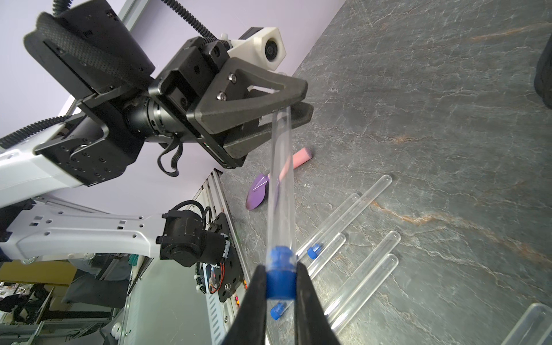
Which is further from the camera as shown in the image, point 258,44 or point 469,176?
point 469,176

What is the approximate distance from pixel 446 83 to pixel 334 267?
11.46 inches

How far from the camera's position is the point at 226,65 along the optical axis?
161mm

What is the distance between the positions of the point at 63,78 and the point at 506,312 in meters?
0.398

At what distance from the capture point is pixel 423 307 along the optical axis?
198 mm

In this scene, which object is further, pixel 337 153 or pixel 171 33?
pixel 171 33

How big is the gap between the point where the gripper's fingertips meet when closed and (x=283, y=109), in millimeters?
102

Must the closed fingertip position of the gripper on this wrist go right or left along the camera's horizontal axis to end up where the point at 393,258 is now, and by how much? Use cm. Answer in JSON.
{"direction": "right", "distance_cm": 13.7}

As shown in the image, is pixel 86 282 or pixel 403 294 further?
pixel 86 282

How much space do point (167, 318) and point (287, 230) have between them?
0.605 metres

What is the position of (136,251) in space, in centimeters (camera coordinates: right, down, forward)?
(-24.8, 13.7, 33.9)

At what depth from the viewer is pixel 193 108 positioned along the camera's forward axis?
0.470 feet

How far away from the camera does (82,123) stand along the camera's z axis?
18.5 centimetres

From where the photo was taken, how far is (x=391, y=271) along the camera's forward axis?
22.5cm

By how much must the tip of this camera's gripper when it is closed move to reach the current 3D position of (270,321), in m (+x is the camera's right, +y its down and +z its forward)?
(-0.012, 0.176, 0.211)

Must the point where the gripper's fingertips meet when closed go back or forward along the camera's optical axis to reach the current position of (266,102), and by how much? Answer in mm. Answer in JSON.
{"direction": "forward", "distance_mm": 44}

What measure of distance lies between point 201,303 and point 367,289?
1.229 ft

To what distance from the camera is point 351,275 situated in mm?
253

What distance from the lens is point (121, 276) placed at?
1.070 meters

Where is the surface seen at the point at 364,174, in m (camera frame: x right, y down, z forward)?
(0.135, 0.009, 0.302)

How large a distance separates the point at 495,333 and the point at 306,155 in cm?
29.6

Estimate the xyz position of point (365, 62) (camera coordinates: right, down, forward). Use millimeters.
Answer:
(184, -204, 403)

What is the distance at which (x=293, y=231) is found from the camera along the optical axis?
9.6 centimetres

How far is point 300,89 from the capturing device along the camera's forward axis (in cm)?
13.5

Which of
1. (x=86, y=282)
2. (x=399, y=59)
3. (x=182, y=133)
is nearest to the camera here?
(x=182, y=133)

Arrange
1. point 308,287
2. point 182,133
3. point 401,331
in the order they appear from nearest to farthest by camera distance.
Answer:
point 308,287 → point 182,133 → point 401,331

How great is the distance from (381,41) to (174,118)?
0.435 m
